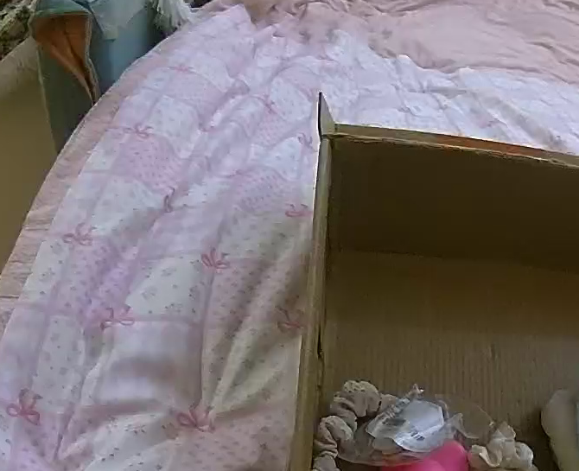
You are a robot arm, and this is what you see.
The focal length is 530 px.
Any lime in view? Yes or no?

No.

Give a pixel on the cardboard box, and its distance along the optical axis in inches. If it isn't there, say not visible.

column 533, row 175, 10.6 inches

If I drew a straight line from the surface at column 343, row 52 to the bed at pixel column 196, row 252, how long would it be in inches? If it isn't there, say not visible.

20.3 inches.

